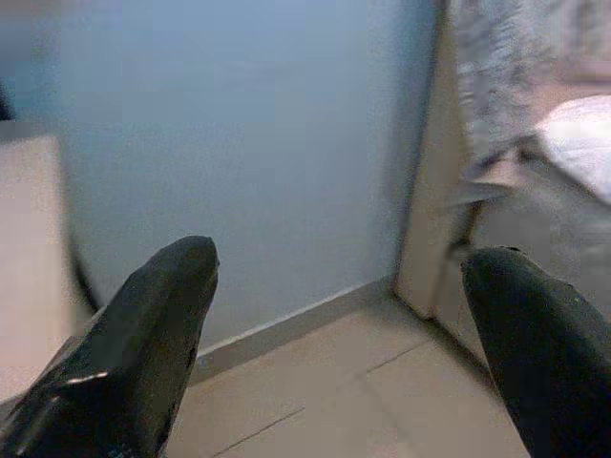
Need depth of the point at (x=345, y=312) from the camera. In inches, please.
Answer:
About 41.7 inches from the camera.
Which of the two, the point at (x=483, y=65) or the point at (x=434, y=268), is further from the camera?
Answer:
The point at (x=434, y=268), it's more distant.
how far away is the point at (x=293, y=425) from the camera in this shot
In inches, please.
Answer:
33.3 inches, roughly.
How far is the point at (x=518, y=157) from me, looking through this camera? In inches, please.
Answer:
Roughly 27.2 inches from the viewpoint.
